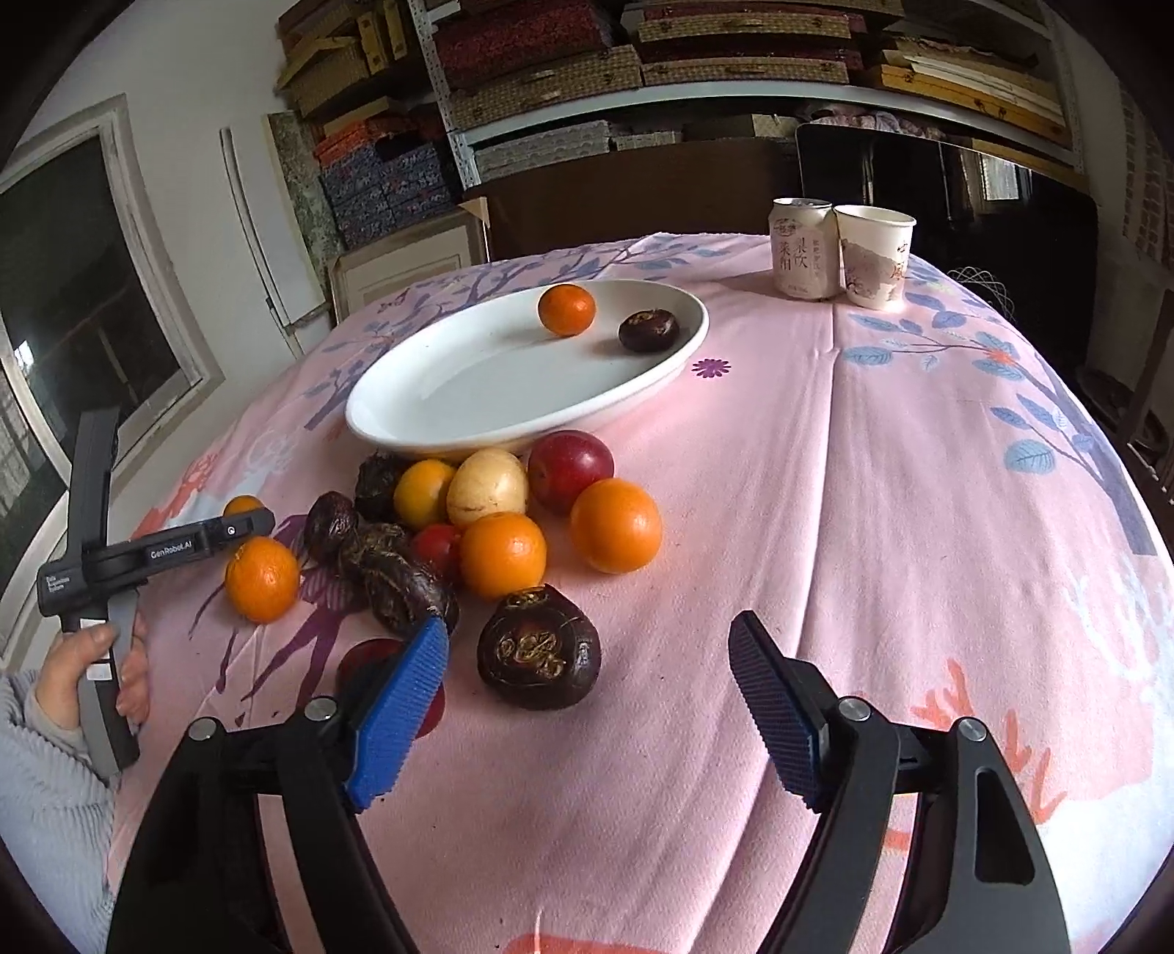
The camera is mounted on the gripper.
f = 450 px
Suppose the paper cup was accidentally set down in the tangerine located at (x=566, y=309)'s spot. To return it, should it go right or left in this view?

Right

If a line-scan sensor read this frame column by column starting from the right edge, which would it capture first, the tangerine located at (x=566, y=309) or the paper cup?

The paper cup

